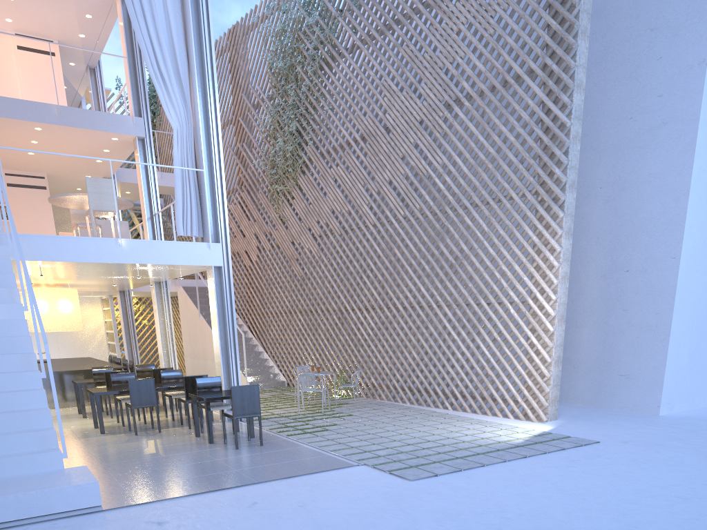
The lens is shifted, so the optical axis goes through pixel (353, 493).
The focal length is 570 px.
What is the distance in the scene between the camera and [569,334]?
17.3ft

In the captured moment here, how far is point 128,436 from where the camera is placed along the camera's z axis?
14.0 ft

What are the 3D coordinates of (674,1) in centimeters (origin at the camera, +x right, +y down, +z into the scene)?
(230, -352, 406)

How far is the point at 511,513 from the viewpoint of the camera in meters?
2.46

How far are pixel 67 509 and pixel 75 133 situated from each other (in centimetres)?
471

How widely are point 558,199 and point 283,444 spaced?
2.65 metres

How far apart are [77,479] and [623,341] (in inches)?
172

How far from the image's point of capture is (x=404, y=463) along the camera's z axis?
3.29 meters

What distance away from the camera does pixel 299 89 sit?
594cm

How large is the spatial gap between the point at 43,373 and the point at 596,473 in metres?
3.05

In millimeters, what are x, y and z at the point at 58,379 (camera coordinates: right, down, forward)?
(-2976, -1144, 5727)

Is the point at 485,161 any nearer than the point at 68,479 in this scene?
No

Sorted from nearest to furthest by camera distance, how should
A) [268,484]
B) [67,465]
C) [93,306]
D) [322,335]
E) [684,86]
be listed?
[268,484], [67,465], [684,86], [322,335], [93,306]

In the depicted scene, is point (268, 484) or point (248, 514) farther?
point (268, 484)

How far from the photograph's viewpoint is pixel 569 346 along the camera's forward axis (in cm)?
528

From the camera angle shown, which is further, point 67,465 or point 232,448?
point 232,448

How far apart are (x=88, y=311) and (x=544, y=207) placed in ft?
24.4

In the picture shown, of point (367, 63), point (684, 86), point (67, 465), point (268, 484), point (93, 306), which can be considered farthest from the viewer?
point (93, 306)

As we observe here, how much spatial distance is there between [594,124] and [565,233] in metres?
1.39

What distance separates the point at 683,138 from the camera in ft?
13.7

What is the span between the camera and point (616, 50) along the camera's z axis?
4460mm

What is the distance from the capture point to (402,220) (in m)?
5.16

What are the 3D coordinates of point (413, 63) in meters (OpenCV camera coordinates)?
(0.50, -3.57, 4.72)
